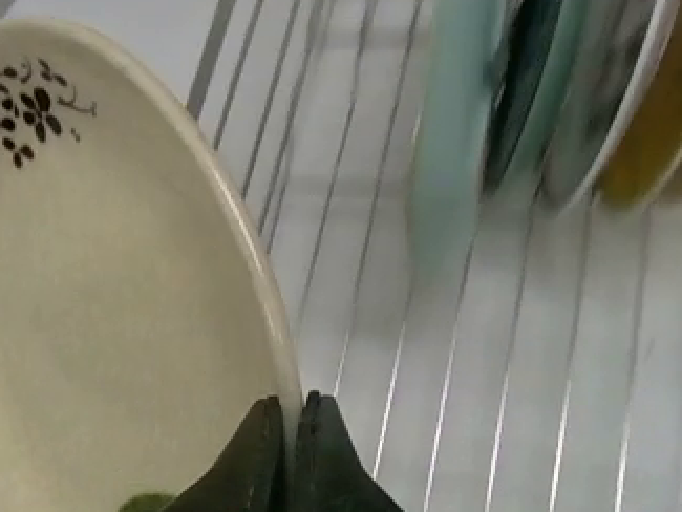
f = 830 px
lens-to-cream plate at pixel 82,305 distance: 19.3 cm.
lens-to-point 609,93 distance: 35.7 cm.
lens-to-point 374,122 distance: 54.1 cm.
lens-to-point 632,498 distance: 40.4 cm.
